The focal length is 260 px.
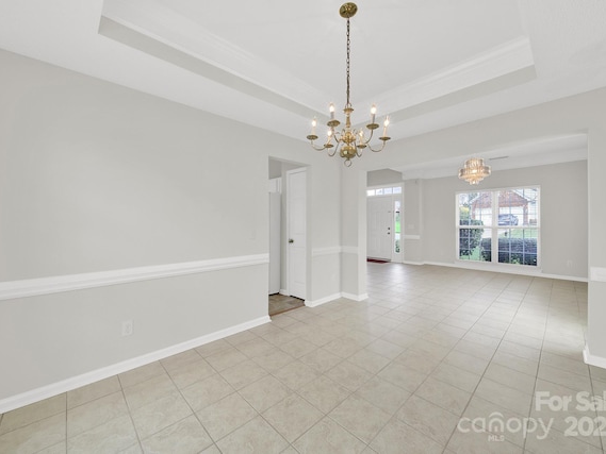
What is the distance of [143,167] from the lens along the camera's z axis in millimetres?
2559

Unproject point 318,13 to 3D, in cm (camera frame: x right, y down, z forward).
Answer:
(12, -163, 199)

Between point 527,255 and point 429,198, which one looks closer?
point 527,255

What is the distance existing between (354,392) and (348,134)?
6.99ft

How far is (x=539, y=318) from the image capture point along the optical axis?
3693 millimetres

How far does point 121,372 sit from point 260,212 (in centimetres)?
220

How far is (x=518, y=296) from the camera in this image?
4.75 m

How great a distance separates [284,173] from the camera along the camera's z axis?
4.81 m

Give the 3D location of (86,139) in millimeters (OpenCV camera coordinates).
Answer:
(-1868, -754, 2270)

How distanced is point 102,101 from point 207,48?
3.45ft

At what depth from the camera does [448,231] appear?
305 inches

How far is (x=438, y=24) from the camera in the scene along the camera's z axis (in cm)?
210

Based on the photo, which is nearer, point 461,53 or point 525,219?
point 461,53

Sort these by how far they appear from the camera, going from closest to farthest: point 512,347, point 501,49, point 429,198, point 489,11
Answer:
point 489,11 → point 501,49 → point 512,347 → point 429,198

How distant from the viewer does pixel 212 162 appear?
3042 millimetres

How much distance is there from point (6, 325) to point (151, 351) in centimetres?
109

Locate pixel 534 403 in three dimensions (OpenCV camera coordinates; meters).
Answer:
(1.79, 1.37, 2.01)

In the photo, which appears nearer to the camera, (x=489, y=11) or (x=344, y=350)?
(x=489, y=11)

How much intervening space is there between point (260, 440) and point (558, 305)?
5.08m

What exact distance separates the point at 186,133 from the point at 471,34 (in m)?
2.83

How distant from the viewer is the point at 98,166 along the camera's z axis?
232 cm

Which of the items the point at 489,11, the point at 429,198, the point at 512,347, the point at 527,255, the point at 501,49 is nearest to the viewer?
the point at 489,11

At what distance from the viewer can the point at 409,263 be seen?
8.27 m
